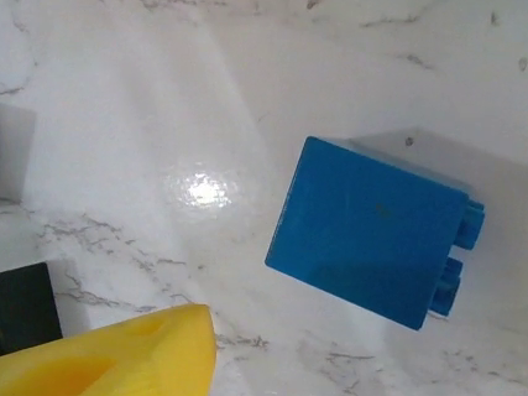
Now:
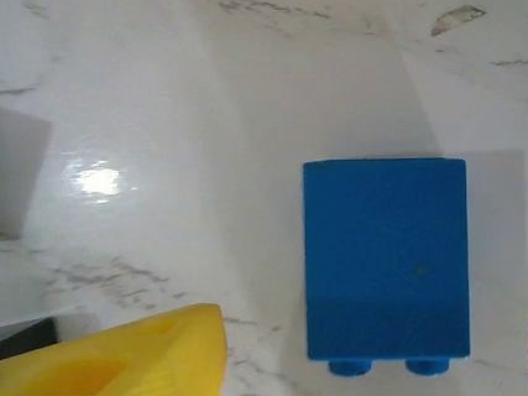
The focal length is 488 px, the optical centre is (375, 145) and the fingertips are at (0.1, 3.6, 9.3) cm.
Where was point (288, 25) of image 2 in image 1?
[196, 15]
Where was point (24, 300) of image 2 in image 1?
[24, 249]
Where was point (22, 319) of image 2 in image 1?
[23, 265]
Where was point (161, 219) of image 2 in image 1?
[114, 182]
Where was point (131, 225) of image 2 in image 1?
[94, 188]
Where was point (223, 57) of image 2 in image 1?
[150, 48]
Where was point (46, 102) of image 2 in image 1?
[32, 97]
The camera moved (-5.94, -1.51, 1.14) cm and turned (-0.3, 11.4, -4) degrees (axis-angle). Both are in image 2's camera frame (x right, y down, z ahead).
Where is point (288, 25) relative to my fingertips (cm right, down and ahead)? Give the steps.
Match in image 1: (196, 15)
Lens distortion: small
Corrected for the turn = (196, 15) rotated by (0.3, -11.4, 4) degrees = (86, -18)
Shift in x = 86 - 288 = -202 px
Pixels from centre = 86 - 375 = -289 px
Depth = (focal length · move right - pixels from centre · move ahead) / shift = (488 · (-5.94) - (-289) · 1.14) / (-202) = (-2898.72 - (-329.46)) / (-202) = -2569.26 / (-202) = 12.7 cm
Right of the camera = (x - centre x) · depth / focal length = (288 - 375) · 12.7 / 488 = -2.3 cm
Down from the camera = (y - centre y) · depth / focal length = (25 - 145) · 12.7 / 488 = -3.1 cm
Offset = (right, down, depth) - fingertips = (-2.3, -3.1, 12.7) - (0.1, 3.6, 9.3) = (-2.4, -6.7, 3.4) cm
Would the fingertips close on that exact spot? no
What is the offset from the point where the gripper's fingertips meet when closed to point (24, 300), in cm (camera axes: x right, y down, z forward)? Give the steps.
Match in image 1: (24, 249)
Lens distortion: small
Corrected for the turn = (24, 249) rotated by (0.3, -11.4, 4) degrees = (-158, 233)
Shift in x = -158 - 24 = -182 px
Pixels from centre = -158 - 375 = -533 px
Depth = (focal length · move right - pixels from centre · move ahead) / shift = (488 · (-5.94) - (-533) · 1.14) / (-182) = (-2898.72 - (-607.62)) / (-182) = -2291.1 / (-182) = 12.6 cm
Right of the camera = (x - centre x) · depth / focal length = (24 - 375) · 12.6 / 488 = -9.1 cm
Down from the camera = (y - centre y) · depth / focal length = (300 - 145) · 12.6 / 488 = 4.0 cm
Offset = (right, down, depth) - fingertips = (-9.1, 4.0, 12.6) - (0.1, 3.6, 9.3) = (-9.2, 0.4, 3.3) cm
Would the fingertips close on that exact spot? no
